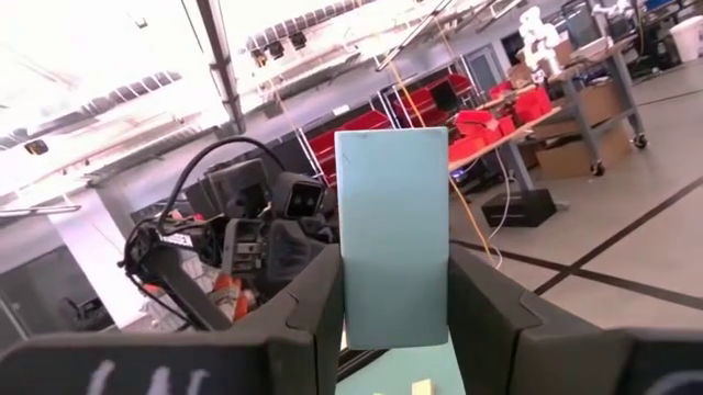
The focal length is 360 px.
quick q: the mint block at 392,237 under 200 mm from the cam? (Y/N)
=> Y
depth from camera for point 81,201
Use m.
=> 4.309 m
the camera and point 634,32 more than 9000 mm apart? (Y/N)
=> N
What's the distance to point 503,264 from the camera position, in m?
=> 2.381 m
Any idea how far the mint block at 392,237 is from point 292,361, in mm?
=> 51 mm
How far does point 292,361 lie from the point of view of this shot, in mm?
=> 50 mm
